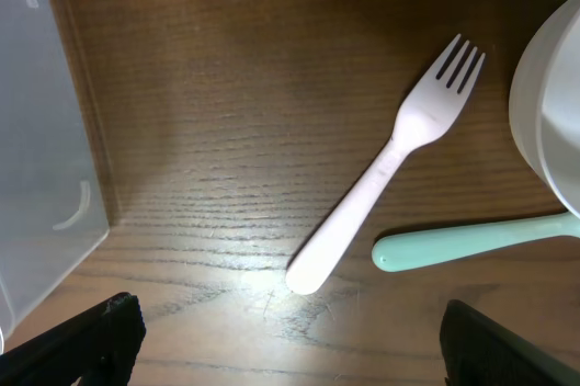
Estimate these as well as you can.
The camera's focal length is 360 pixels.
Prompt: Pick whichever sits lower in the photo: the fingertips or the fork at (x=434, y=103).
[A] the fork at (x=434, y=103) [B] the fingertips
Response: B

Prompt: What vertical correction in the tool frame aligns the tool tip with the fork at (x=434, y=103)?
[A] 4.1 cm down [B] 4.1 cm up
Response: B

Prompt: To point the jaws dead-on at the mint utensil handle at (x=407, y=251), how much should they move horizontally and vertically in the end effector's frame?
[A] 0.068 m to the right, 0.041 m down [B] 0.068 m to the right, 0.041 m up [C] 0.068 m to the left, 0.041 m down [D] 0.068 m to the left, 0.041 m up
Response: A

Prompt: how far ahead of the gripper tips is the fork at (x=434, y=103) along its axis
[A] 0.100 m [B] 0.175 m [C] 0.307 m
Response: A

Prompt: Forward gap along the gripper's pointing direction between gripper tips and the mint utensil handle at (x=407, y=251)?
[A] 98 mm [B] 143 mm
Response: A

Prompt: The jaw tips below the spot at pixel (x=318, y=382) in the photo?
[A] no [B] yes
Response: A

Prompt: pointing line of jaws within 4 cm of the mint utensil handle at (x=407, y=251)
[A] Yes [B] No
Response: B

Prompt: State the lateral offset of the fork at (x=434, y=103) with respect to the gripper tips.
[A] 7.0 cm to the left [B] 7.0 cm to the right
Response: B

